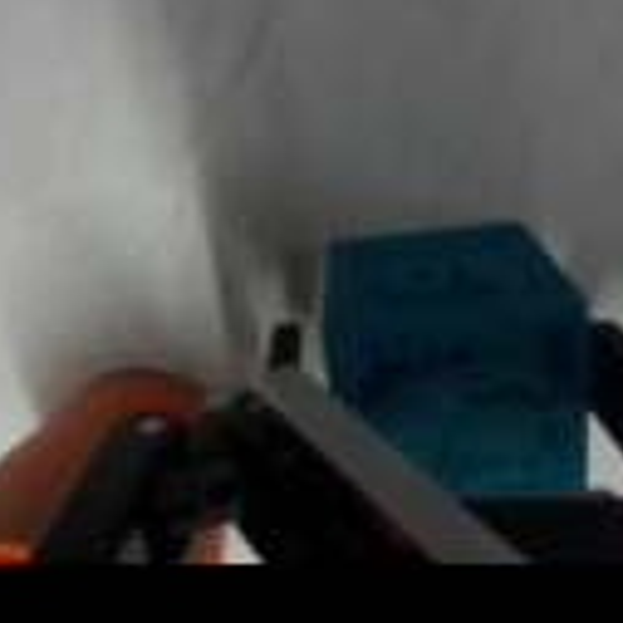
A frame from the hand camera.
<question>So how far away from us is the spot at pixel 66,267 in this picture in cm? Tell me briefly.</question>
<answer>The depth is 17 centimetres.</answer>
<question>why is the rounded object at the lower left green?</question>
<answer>it isn't green, it's an orange-brown colour.</answer>
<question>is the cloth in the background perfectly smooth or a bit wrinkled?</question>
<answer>a bit wrinkled</answer>
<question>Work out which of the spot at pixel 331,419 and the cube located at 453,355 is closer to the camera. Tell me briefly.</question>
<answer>Closer: the spot at pixel 331,419</answer>
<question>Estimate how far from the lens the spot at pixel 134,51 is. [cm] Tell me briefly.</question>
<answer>It's roughly 15 centimetres from the lens.</answer>
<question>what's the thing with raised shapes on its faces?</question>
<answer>it's a teal toy block shaped like a cube.</answer>
